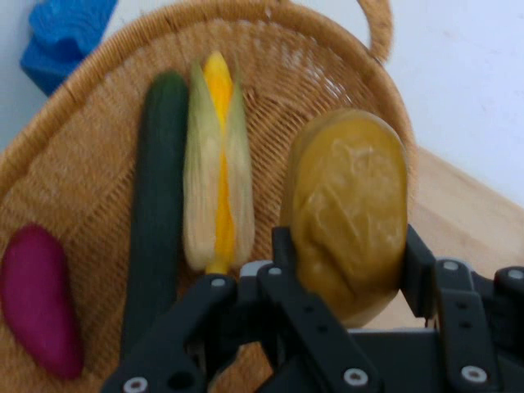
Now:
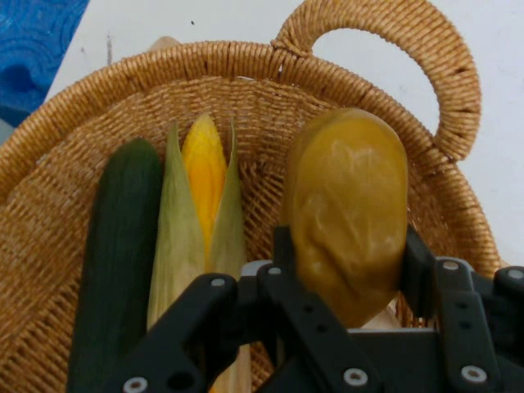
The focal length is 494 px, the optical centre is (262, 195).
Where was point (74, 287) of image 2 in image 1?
[127, 175]
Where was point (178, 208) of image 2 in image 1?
[202, 105]
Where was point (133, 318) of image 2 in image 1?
[173, 179]
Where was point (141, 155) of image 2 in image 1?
[174, 78]
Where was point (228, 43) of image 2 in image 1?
out of view
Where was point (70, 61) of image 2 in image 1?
[114, 27]
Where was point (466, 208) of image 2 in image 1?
[389, 92]
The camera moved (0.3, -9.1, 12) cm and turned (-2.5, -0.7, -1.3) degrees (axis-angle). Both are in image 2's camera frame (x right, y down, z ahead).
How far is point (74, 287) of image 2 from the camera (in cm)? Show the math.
Match in image 1: (127, 175)
Lens distortion: small
Without the rotation = (127, 175) rotated by (2.5, 0.7, 1.3) degrees = (134, 150)
Parallax in y = 150 − 287 = -137 px
Pixels from centre = 150 − 195 = -45 px
Depth = (focal length × move down − pixels from centre × move ahead) ÷ parallax = (494 × (-9.1) − (-45) × 12) ÷ (-137) = (-4495.4 − (-540)) ÷ (-137) = -3955.4 ÷ (-137) = 28.9 cm
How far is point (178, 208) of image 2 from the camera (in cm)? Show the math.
Match in image 1: (202, 105)
Lens distortion: small
Without the rotation = (202, 105) rotated by (2.5, 0.7, 1.3) degrees = (210, 81)
Parallax in y = 81 − 208 = -127 px
Pixels from centre = 81 − 195 = -114 px
Depth = (focal length × move down − pixels from centre × move ahead) ÷ parallax = (494 × (-9.1) − (-114) × 12) ÷ (-127) = (-4495.4 − (-1368)) ÷ (-127) = -3127.4 ÷ (-127) = 24.6 cm
